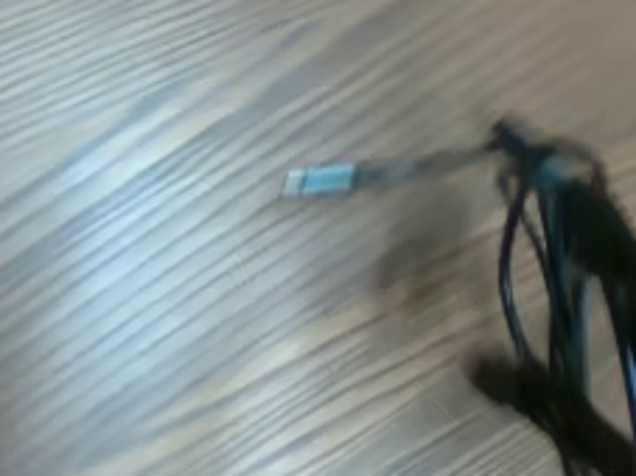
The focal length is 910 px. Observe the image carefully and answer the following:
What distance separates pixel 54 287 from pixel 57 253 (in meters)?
0.013

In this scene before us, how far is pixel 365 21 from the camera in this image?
42.2cm

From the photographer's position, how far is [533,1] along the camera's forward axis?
1.472 feet

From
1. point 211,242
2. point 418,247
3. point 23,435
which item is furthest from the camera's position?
point 418,247

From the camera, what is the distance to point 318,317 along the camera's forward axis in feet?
1.324

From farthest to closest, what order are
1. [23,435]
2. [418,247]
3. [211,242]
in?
[418,247], [211,242], [23,435]

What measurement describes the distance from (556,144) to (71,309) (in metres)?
0.236

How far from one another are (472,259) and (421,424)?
0.079m

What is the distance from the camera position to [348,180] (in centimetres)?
41.3

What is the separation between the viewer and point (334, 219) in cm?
40.9

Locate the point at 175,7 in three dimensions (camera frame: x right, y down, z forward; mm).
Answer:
(-61, -101, 399)

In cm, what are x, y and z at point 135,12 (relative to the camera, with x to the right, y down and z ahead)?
(-7.7, -9.7, 39.4)

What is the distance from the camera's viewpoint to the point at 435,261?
1.381ft

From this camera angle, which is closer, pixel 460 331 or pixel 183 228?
pixel 183 228

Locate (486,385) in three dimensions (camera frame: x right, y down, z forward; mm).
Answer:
(79, 68, 422)

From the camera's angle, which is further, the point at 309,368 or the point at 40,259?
the point at 309,368

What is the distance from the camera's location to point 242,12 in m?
0.407

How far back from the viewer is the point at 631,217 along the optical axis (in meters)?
0.452

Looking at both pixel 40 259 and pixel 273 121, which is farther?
pixel 273 121

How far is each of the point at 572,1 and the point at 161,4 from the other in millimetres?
209

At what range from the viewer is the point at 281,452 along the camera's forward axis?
0.394 m

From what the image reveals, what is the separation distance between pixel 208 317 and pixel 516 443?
0.507ft

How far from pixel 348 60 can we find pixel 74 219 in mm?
140
